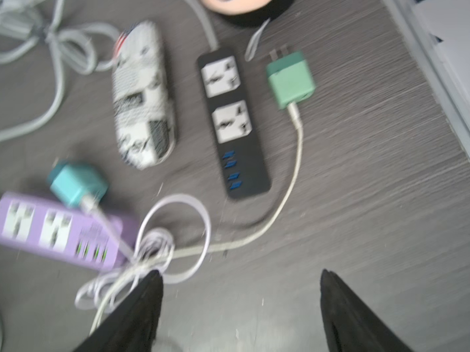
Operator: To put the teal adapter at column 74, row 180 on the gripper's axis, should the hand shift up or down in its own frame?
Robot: down
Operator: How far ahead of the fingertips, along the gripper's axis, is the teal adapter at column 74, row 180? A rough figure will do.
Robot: about 14 centimetres
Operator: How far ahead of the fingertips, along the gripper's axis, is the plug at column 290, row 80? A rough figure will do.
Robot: about 19 centimetres
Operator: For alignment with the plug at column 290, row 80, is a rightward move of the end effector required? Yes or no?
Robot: yes
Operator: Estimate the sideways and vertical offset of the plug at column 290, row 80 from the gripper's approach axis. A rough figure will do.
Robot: 5 centimetres to the right; 5 centimetres up
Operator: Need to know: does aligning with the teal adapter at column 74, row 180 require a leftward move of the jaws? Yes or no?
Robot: yes
